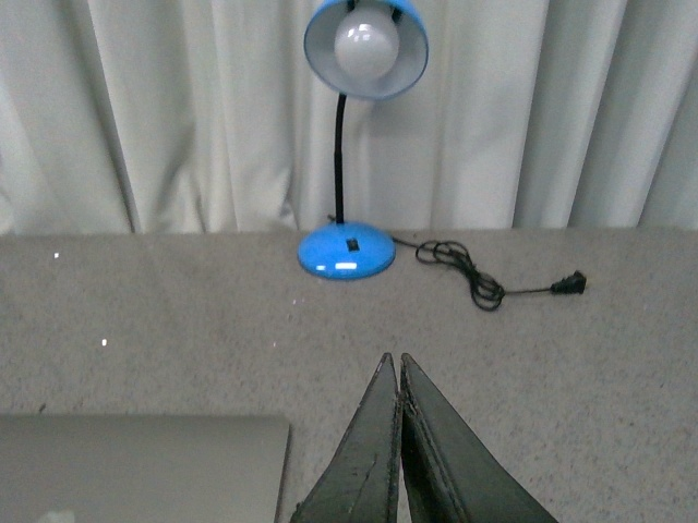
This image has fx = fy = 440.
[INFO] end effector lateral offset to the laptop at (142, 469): Left 17.3cm.
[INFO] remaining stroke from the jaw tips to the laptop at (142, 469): 14.0cm.
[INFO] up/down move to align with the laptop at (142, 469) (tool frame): Down 24.2cm.
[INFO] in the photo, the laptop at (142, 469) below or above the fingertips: Below.
